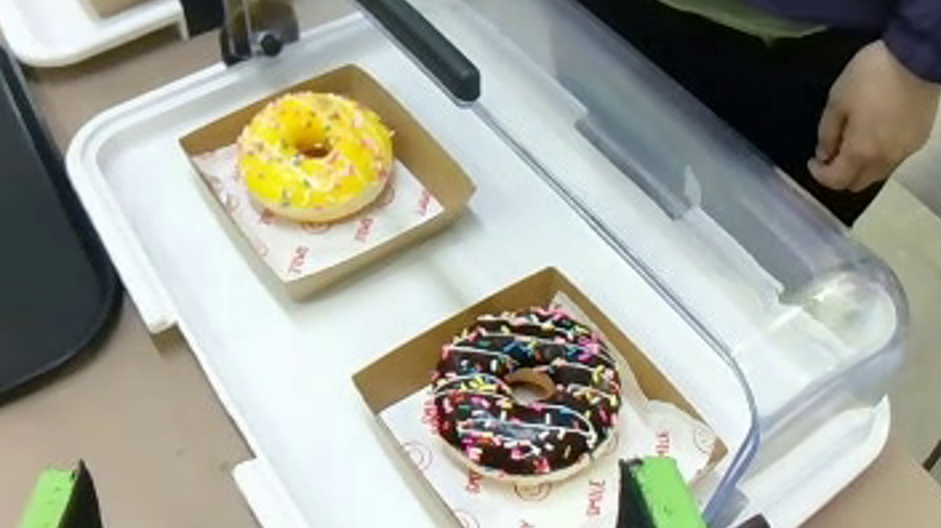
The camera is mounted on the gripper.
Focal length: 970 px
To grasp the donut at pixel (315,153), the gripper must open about 4 inches.
